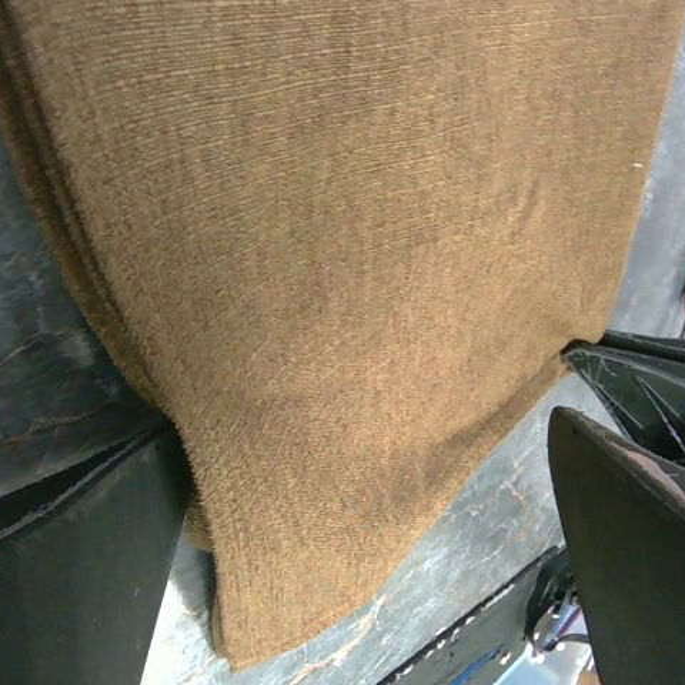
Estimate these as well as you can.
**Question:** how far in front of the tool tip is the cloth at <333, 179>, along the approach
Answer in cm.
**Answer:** 4.8 cm

